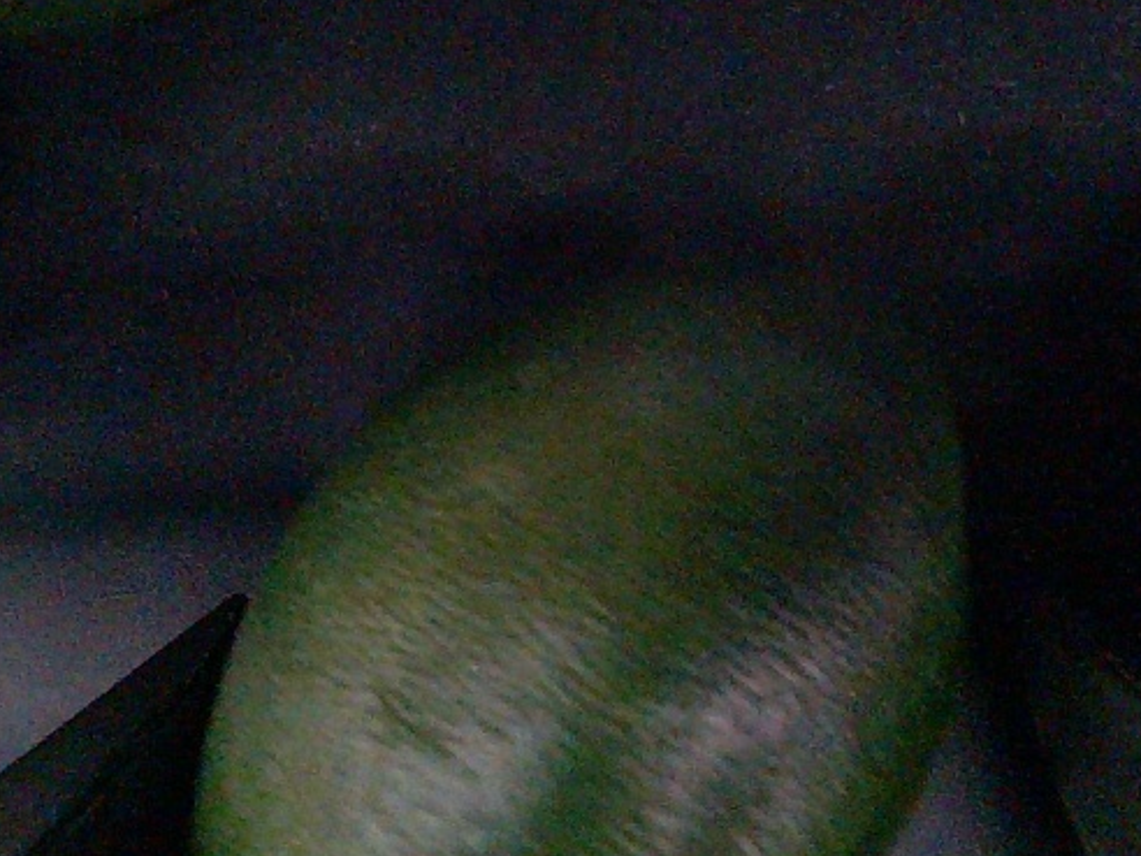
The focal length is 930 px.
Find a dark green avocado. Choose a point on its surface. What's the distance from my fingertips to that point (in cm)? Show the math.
Where the fingertips would meet: pixel (620, 620), depth ≈ 10.0 cm
Dark green avocado: pixel (594, 657), depth ≈ 6.3 cm
Forward = object depth - fingertip depth = 6.3 - 10.0 = -3.7 cm
Right of the fingertips ≈ -0.5 cm
Down from the fingertips ≈ -0.6 cm
Total distance = √(forward² + right² + down²) = √((-3.7)² + (-0.5)² + (-0.6)²) = 3.8 cm
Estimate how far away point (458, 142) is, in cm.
11.4
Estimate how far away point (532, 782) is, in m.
0.06
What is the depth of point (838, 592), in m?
0.07
